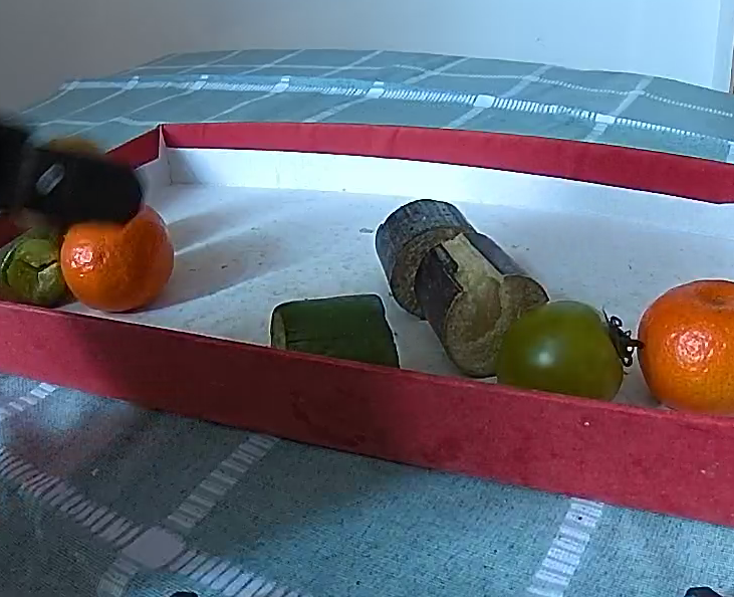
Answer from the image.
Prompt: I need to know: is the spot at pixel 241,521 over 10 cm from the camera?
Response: Yes.

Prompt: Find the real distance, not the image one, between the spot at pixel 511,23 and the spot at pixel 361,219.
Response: I get 65.3 cm.

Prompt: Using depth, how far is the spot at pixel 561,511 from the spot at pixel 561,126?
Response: Around 35.5 cm.

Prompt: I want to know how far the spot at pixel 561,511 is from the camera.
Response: About 17.7 cm.

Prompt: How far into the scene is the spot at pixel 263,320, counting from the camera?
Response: The depth is 26.4 cm.

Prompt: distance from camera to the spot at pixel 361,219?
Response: Estimated at 33.3 cm.

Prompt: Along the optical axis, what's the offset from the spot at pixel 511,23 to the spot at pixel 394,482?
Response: That's about -69.2 cm.

